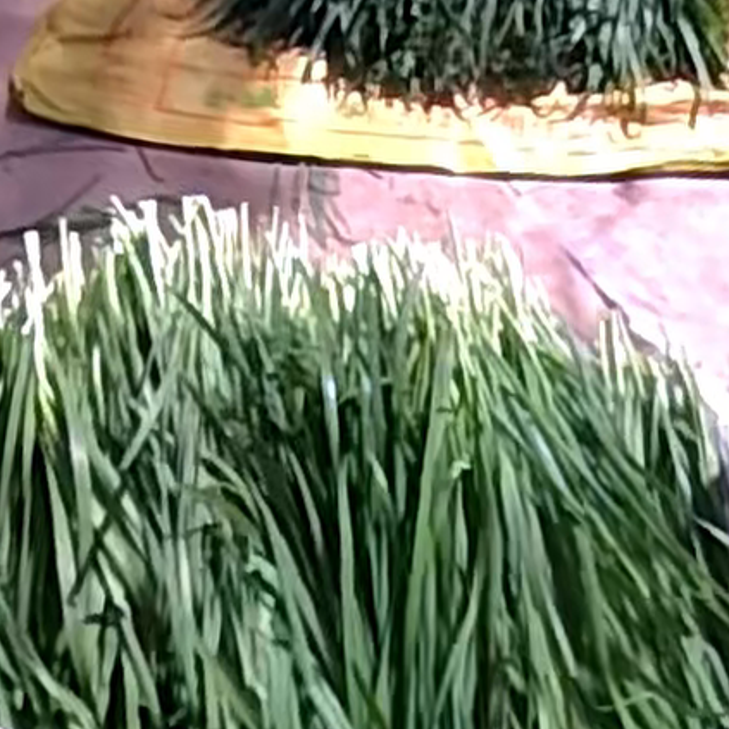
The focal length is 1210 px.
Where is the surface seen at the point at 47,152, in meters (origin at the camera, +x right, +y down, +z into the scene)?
(-0.308, -0.208, 1.199)

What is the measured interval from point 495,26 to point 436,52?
7.1 cm

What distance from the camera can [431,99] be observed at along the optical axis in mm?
1267

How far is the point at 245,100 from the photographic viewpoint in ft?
4.12

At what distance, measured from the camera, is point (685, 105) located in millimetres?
1282

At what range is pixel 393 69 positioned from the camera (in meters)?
1.27

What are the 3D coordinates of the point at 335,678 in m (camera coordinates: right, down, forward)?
(-0.017, 0.186, 0.728)

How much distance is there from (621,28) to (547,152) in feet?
0.60

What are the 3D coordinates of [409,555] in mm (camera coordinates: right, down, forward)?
(28, 116, 743)

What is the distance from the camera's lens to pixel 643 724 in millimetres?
765

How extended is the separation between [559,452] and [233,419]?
0.736 ft

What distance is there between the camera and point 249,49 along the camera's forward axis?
131.3 centimetres

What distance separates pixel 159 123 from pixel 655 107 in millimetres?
521

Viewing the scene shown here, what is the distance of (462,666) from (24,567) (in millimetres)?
282

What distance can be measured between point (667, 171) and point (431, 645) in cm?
67.8

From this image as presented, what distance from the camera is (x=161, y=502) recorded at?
75.2 centimetres

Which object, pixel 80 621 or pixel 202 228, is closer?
pixel 80 621

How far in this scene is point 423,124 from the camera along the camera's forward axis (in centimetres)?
125.1

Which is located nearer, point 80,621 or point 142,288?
point 80,621

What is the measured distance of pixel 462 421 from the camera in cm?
78.6
